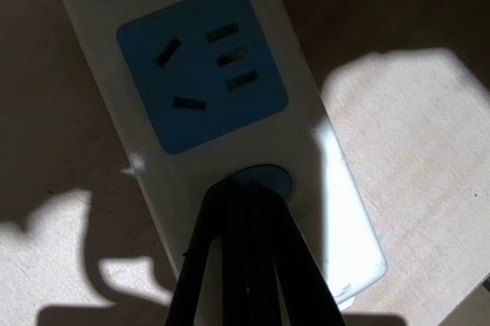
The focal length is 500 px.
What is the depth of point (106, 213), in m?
0.17
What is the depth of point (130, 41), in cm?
12.0
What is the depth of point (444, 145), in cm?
19.3
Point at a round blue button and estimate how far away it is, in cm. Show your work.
Location: (271, 177)
Opposite edges: (243, 168), (292, 187)
Size in pixels = sqrt((292 - 243)^2 + (187 - 168)^2) = 53 px
Physical size ≈ 1.3 cm
Distance = focal length * physical size / size in pixels = 500 * 1.3 / 53 = 12.3 cm
